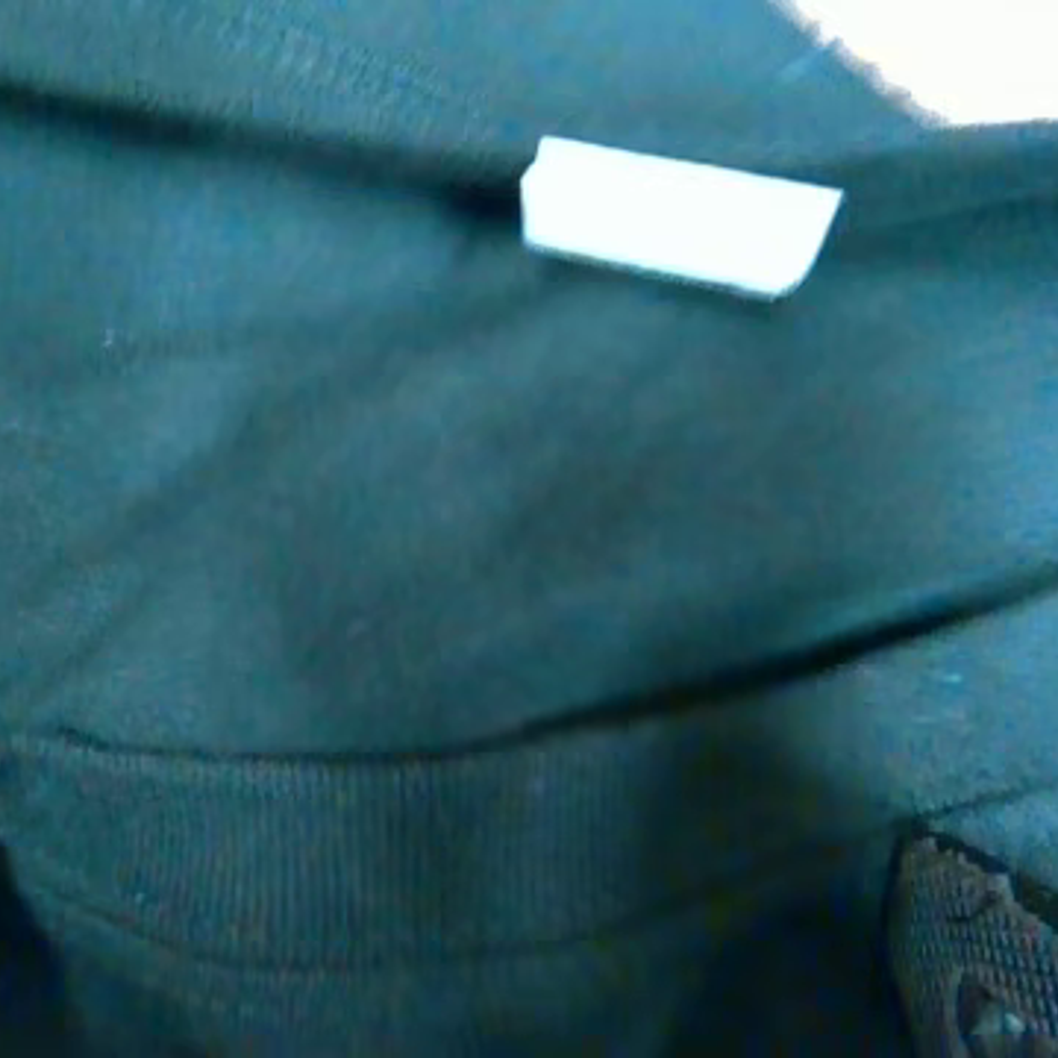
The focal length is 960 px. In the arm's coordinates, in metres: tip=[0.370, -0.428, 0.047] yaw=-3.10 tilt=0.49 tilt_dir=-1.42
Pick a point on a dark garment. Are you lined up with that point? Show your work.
Dark garment: pixel (436, 589)
Going straight down, the gripper lands at: (443, 831)
Error right in the picture ≈ -0.002 m
Error up in the picture ≈ 0.027 m
Picture right, in the arm's axes = (cos(yaw), sin(yaw)) = (cos(-3.10), sin(-3.10)) = (-0.999, -0.042)
Picture up, in the arm's axes = (-sin(yaw), cos(yaw)) = (0.042, -0.999)
Move = error right * picture right + error up * picture up = -0.002 * (-0.999, -0.042) + 0.027 * (0.042, -0.999) = (0.003, -0.027) m
Target = tip + move = (0.370, -0.428) + (0.003, -0.027) = (0.373, -0.455) m
Length of the move = sqrt(0.003^2 + (-0.027)^2) = 0.027 m
Lined up (within 0.02 m)? 0.027 >= 0.02, so no
